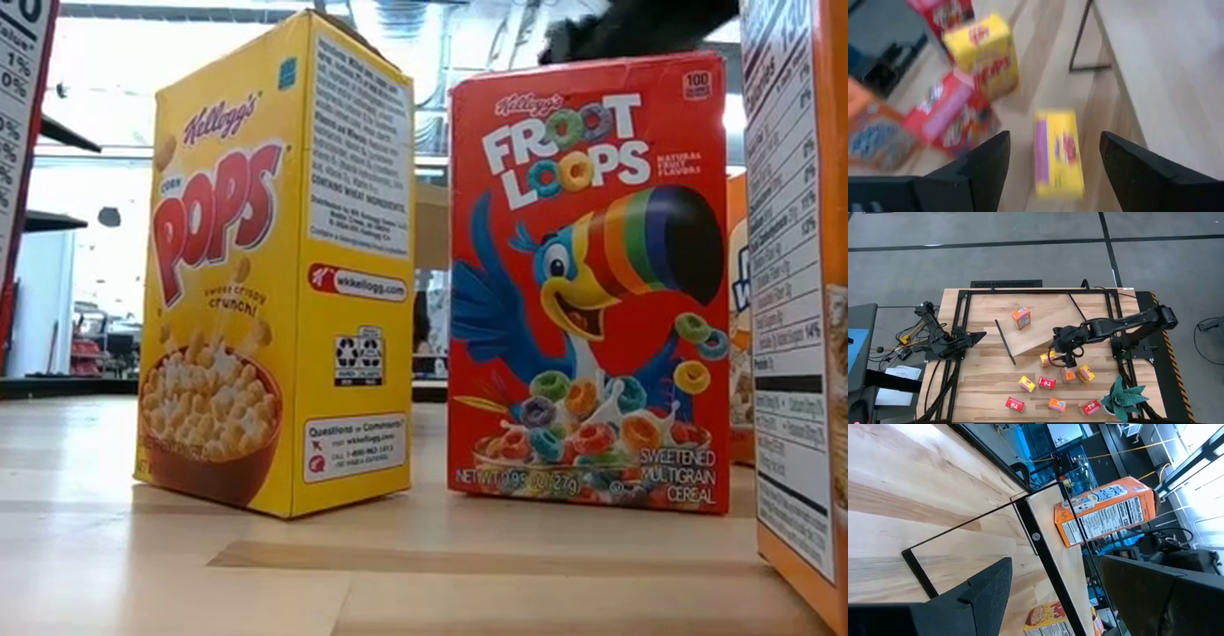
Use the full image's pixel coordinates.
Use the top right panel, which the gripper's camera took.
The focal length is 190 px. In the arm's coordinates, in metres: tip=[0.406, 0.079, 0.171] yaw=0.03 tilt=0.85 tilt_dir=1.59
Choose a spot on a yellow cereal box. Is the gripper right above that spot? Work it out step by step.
Yellow cereal box: at (1060, 154)
Where the gripper would land: (1049, 162)
Offset right in the image ≈ 0.009 m
Offset up in the image ≈ 0.007 m
Image right, in the arm's axes = (cos(yaw), sin(yaw)) = (cos(0.03), sin(0.03)) = (1.000, 0.030)
Image up, in the arm's axes = (-sin(yaw), cos(yaw)) = (-0.030, 1.000)
Move = offset right × image right + offset up × image up = 0.009 × (1.000, 0.030) + 0.007 × (-0.030, 1.000) = (0.009, 0.007) m
Target = tip + move = (0.406, 0.079) + (0.009, 0.007) = (0.415, 0.086) m
Length of the move = √(0.009² + 0.007²) = 0.011 m
Lined up (within 0.02 m)? 0.011 < 0.02, so yes
